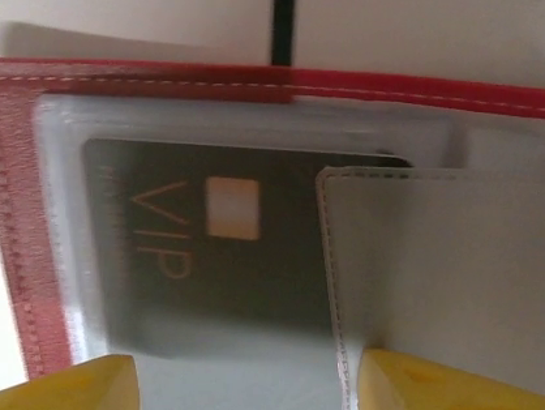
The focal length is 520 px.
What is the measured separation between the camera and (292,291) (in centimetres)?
9.0

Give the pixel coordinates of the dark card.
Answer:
(200, 251)

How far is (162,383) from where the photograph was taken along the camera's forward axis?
105mm

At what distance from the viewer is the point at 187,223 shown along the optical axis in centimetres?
8.7

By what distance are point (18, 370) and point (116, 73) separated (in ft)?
0.29

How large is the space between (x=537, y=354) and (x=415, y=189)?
0.04m

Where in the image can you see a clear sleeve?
[472,265]

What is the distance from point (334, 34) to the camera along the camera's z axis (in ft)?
0.27

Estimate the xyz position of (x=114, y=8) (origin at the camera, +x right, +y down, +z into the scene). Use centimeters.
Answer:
(-2.8, -3.4, 8.7)

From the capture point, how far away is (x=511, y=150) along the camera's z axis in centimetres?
8.0

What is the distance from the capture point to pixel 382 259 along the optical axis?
0.09 m

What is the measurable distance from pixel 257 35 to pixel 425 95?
0.03 metres

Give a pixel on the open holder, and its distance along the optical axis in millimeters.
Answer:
[4,212], 99 millimeters

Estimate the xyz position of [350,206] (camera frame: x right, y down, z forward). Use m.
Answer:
(0.012, 0.000, 0.082)

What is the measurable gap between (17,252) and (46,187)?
1.9cm

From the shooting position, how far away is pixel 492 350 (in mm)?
92

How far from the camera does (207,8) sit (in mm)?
84
